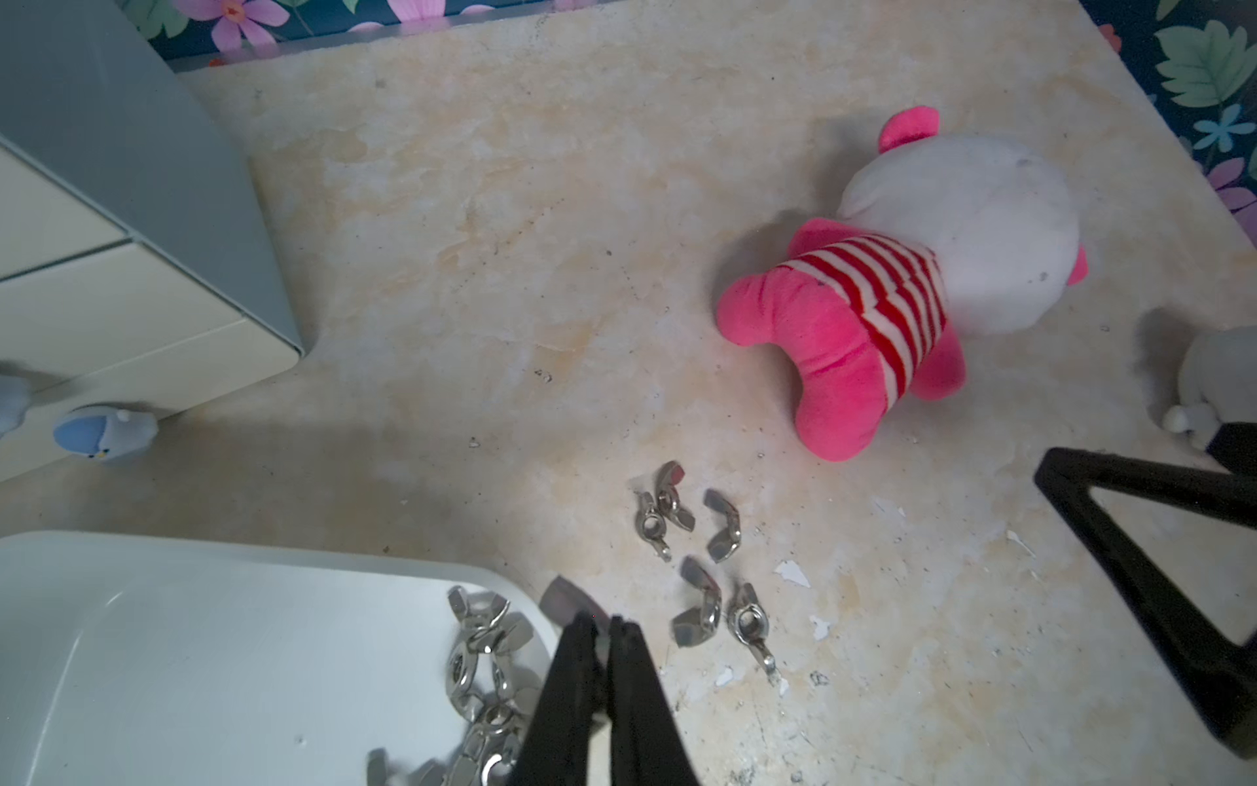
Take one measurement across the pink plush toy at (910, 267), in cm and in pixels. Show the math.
True size: about 16.6 cm
Edge pixels: (798, 370), (1035, 154)
Apparent size = sqrt((1035 - 798)^2 + (370 - 154)^2) = 321 px
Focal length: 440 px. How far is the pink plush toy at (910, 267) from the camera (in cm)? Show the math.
Distance from the camera = focal length * true size / apparent size = 440 * 16.6 / 321 = 22.8 cm
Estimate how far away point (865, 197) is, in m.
0.226
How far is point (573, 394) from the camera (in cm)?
25.5
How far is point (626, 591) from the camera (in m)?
0.231
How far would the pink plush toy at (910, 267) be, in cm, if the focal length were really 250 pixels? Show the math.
Distance from the camera = focal length * true size / apparent size = 250 * 16.6 / 321 = 12.9 cm
